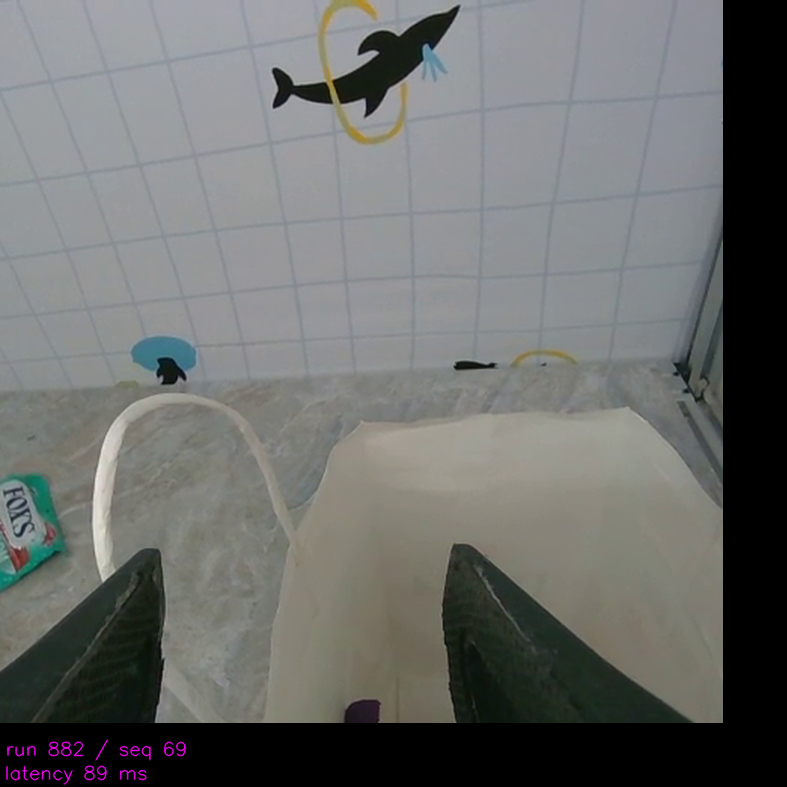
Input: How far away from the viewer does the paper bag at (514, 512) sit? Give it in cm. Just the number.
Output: 28
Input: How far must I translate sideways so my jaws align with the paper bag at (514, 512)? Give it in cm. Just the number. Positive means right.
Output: 10
